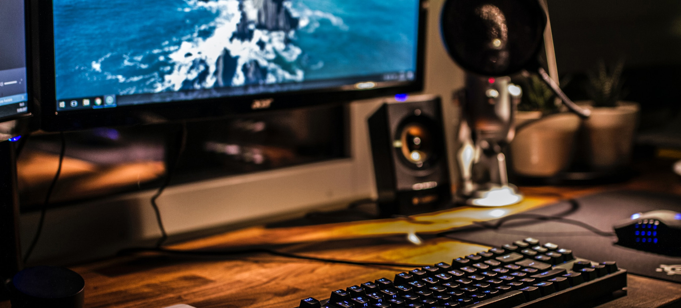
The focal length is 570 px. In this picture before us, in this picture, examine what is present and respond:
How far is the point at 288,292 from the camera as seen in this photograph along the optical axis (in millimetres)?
691

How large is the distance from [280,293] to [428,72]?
78 centimetres

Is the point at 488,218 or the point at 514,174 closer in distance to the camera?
the point at 488,218

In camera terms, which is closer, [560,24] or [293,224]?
[293,224]

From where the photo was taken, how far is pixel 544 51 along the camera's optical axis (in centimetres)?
143

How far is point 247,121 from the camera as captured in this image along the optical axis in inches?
43.9

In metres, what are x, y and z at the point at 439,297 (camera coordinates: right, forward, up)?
(0.10, 0.57, -0.14)

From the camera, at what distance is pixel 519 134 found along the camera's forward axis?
4.17 feet

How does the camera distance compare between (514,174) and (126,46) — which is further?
(514,174)

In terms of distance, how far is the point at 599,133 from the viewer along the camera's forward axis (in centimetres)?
130

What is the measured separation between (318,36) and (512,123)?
43 cm

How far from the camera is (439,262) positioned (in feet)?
2.46

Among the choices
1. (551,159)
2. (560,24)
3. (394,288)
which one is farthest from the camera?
(560,24)

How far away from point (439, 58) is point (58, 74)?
2.85 feet

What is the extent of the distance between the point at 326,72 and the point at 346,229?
0.89ft

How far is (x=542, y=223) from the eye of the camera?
3.16 ft

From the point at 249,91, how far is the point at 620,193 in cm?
77

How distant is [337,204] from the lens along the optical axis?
1.18 metres

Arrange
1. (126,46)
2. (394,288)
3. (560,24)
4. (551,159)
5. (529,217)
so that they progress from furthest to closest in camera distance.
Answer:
(560,24), (551,159), (529,217), (126,46), (394,288)

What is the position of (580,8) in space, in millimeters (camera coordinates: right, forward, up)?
(637, 1518, 388)

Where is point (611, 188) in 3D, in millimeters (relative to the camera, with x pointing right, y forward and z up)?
(577, 1218, -73)

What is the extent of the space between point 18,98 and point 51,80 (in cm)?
6

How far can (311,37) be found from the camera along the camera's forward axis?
3.12 feet
